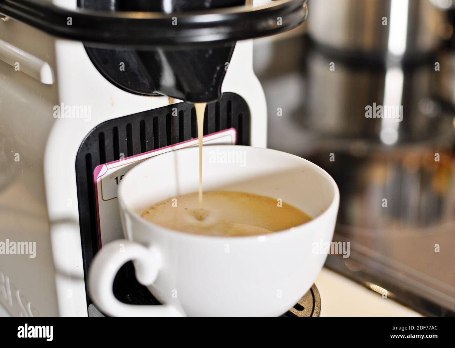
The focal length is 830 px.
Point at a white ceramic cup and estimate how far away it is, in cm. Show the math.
Position in the image: (210, 256)
Edges: (90, 269), (338, 205)
Size in pixels = sqrt((338 - 90)**2 + (269 - 205)**2) = 256 px
True size ~ 11.0 cm
Depth = focal length * true size / size in pixels = 830 * 11.0 / 256 = 35.7 cm
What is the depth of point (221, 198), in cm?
42.5
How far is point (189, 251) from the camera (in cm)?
34.4
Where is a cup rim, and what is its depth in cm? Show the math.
Position in the image: (235, 238)
Edges: (120, 207), (338, 200)
Size in pixels = sqrt((338 - 120)**2 + (207 - 200)**2) = 218 px
True size ~ 9.2 cm
Depth = focal length * true size / size in pixels = 830 * 9.2 / 218 = 35.0 cm
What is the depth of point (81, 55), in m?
0.37
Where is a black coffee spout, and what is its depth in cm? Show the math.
Position in the image: (187, 72)
Edges: (144, 68), (224, 73)
Size in pixels = sqrt((224 - 144)**2 + (73 - 68)**2) = 80 px
True size ~ 3.5 cm
Depth = focal length * true size / size in pixels = 830 * 3.5 / 80 = 36.3 cm
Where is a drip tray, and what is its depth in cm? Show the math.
Position in the image: (146, 298)
Edges: (92, 304), (319, 304)
Size in pixels = 319 - 92 = 227 px
True size ~ 11.2 cm
Depth = focal length * true size / size in pixels = 830 * 11.2 / 227 = 41.0 cm
